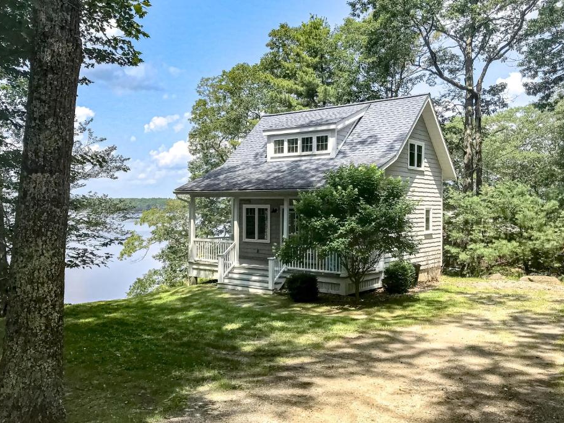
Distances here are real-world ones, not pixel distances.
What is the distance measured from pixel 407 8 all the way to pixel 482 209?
34.5ft

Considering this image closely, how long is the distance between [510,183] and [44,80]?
18688 millimetres

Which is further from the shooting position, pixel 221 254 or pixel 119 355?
pixel 221 254

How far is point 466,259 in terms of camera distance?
17890 mm

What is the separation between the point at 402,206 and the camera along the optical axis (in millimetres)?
11420

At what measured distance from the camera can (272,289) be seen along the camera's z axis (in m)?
14.3

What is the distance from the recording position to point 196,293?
1481 cm

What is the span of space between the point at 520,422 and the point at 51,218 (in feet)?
19.8

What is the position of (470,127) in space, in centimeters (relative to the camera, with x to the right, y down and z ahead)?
(1046, -468, 2298)

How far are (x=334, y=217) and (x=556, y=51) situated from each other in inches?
635

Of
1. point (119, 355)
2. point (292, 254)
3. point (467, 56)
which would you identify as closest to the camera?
point (119, 355)

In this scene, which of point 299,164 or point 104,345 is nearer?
point 104,345

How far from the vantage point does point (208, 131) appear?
2886cm

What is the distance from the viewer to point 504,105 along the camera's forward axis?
2466 centimetres

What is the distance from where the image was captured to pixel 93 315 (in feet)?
39.1

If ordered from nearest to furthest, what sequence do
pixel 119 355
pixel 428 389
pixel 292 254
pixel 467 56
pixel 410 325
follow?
1. pixel 428 389
2. pixel 119 355
3. pixel 410 325
4. pixel 292 254
5. pixel 467 56

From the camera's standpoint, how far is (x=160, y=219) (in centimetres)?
2687

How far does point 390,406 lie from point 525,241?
1404cm

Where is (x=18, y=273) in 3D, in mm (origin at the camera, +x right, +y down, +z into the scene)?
(-2885, 677, 4626)

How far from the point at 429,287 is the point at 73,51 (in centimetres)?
1435

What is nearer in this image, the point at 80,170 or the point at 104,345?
the point at 104,345

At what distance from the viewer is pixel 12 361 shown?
15.2 ft

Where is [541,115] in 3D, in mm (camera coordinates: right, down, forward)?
(19808, -7330, 31465)
